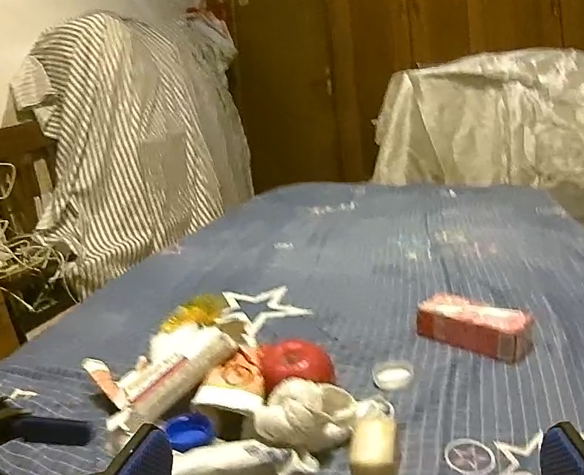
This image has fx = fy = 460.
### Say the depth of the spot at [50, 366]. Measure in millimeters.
509 millimeters.

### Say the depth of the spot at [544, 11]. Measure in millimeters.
1751 millimeters.

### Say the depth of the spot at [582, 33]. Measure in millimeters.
1712 millimeters.

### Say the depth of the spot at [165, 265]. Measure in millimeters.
837 millimeters.

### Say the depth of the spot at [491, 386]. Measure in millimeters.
381 millimeters.

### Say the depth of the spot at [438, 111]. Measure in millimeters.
1552 millimeters.

